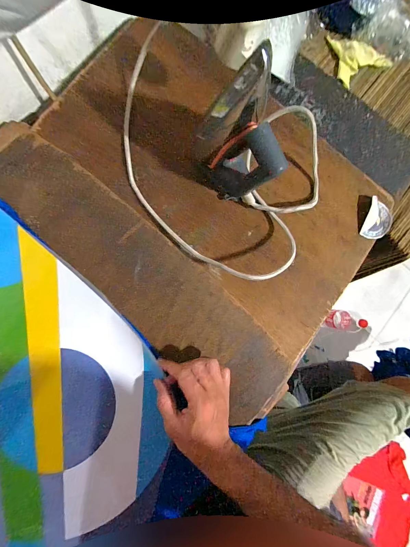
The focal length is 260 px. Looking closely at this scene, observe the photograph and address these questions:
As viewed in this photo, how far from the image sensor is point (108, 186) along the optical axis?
0.431 meters

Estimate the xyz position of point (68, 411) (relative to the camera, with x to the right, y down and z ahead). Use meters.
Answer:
(-0.199, 0.201, 0.386)

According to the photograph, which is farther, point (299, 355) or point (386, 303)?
point (386, 303)

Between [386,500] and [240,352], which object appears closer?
[240,352]

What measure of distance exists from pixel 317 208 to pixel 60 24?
0.517 metres

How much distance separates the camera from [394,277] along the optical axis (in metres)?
1.333

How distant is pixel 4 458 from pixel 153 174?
47.8 cm

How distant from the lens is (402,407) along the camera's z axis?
55.4cm

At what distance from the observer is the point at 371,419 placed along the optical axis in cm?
57.2

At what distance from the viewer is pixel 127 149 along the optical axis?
0.433m

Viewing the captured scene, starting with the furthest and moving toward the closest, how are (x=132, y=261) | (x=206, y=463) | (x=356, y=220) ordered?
1. (x=356, y=220)
2. (x=132, y=261)
3. (x=206, y=463)

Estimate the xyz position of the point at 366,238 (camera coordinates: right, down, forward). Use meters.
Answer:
(0.279, -0.060, 0.460)

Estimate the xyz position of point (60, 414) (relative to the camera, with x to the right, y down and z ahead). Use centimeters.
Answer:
(-21.0, 20.4, 38.5)

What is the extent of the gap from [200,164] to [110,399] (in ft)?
1.310

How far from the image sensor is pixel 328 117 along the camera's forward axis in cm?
47.0

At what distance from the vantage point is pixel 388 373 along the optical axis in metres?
1.000

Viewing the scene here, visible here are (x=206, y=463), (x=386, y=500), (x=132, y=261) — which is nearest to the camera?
(x=206, y=463)

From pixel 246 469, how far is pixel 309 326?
9.01 inches

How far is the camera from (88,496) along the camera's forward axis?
1.236 ft

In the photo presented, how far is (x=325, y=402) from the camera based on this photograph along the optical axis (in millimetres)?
637

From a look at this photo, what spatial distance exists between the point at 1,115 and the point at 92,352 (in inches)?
16.67

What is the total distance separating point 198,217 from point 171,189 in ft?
0.212
